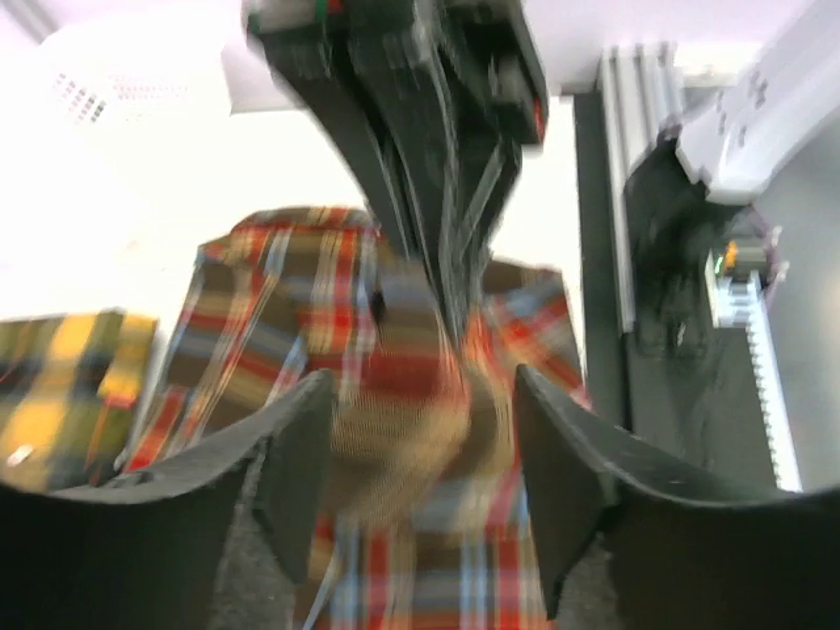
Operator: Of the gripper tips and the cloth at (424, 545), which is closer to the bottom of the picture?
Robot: The cloth at (424, 545) is closer to the bottom edge than the gripper tips.
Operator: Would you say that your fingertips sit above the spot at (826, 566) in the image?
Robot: Yes.
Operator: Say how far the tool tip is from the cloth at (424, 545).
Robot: I'd put it at 33.7 cm.
